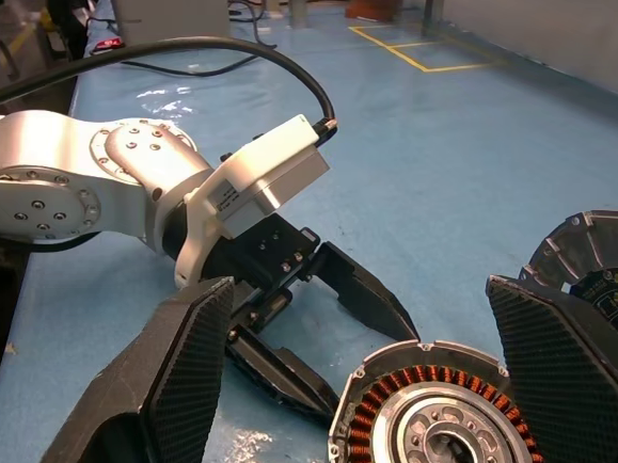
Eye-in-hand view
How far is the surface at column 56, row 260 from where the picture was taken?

287 mm.

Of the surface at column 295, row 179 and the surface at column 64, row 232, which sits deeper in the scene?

The surface at column 64, row 232.

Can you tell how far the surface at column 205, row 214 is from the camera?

191 mm.

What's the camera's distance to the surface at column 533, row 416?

82 mm.

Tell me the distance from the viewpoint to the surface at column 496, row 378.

182 mm.

